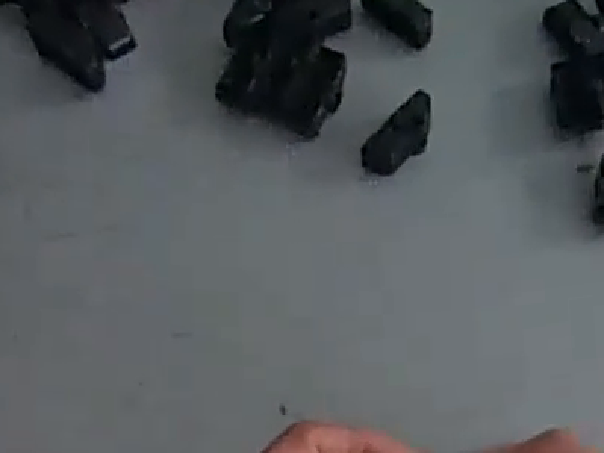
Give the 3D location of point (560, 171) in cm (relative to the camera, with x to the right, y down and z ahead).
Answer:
(12.6, -2.7, 44.5)

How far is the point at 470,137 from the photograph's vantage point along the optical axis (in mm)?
459

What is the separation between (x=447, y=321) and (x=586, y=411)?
78 millimetres

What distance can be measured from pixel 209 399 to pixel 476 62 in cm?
21.8

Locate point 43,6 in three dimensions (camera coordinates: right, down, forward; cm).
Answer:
(-13.3, -11.3, 51.2)

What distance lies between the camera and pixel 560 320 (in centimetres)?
42.7

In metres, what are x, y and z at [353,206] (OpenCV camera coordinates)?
(0.025, -0.009, 0.453)

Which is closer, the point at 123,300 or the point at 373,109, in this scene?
the point at 123,300

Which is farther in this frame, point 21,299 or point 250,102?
point 250,102

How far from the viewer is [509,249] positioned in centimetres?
44.3

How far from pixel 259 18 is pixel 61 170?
126 mm

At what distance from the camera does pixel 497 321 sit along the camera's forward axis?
0.435 meters

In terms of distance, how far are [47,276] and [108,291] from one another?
29 mm

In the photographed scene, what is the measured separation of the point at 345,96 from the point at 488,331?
0.460ft

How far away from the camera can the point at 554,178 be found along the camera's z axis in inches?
17.55

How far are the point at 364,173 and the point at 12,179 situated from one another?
0.172m

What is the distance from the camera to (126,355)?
41.9cm

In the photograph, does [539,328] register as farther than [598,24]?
No

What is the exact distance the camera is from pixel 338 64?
1.577 ft

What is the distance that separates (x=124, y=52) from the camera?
509mm

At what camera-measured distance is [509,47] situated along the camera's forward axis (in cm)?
48.3
